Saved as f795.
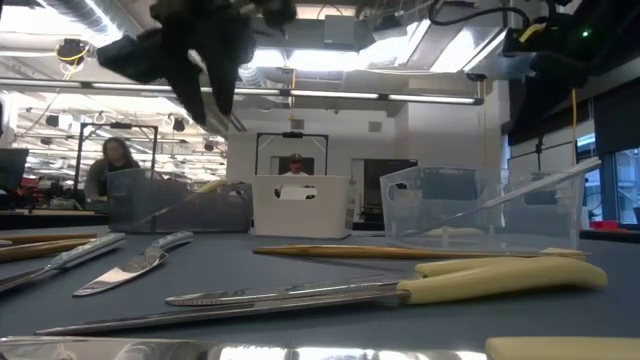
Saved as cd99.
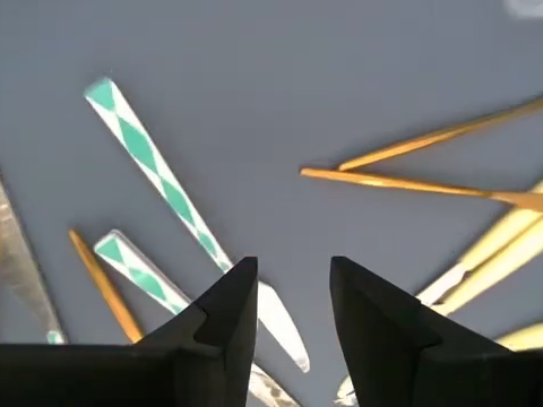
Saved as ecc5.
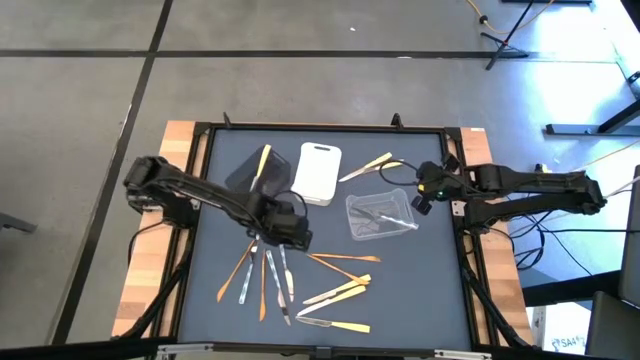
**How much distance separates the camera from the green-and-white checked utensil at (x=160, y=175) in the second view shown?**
about 19.4 centimeters

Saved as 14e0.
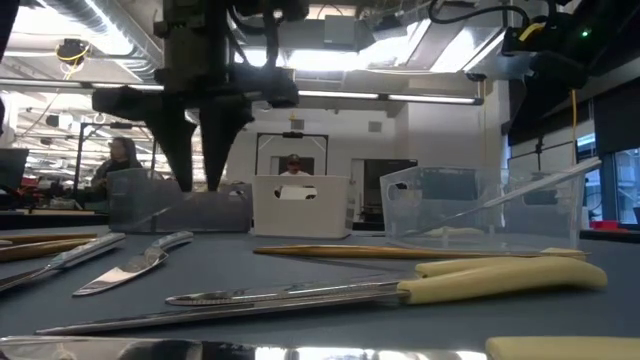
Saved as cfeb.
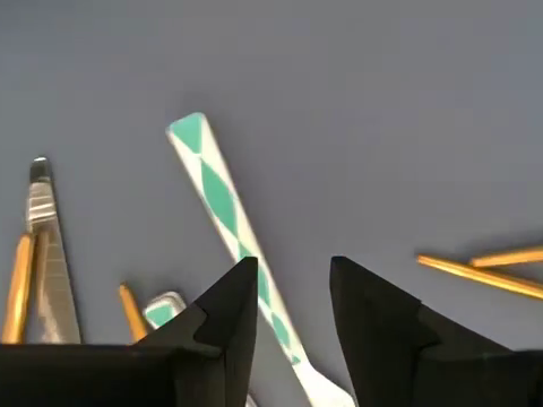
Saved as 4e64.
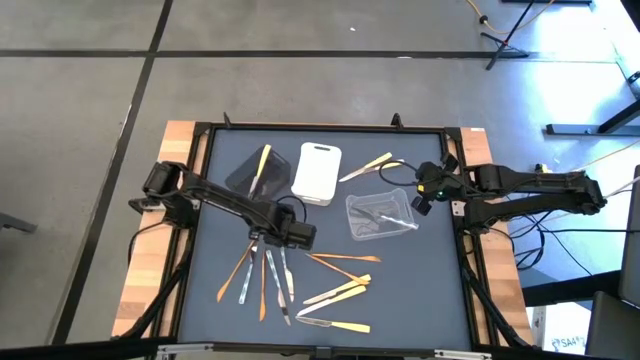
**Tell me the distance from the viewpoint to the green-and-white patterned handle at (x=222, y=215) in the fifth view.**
about 15.7 centimeters

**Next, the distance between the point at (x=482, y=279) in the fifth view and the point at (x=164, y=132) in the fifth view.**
about 15.7 centimeters

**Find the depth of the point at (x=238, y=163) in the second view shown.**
about 20.7 centimeters

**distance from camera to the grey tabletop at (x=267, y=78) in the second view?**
about 19.6 centimeters

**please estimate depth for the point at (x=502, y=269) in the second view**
about 27.6 centimeters

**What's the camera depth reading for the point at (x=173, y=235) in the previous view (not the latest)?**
about 16.0 centimeters

